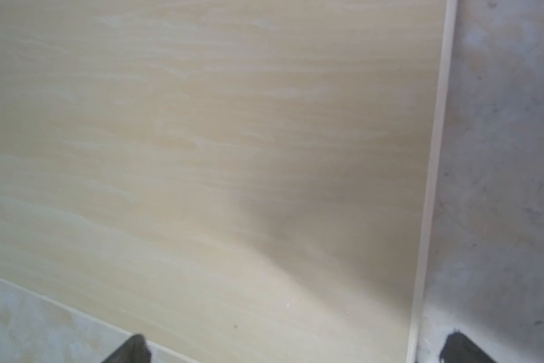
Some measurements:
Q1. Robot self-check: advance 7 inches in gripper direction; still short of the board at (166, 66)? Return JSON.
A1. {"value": false}

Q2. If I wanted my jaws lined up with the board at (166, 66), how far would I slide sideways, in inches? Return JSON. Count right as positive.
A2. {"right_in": -2.7}

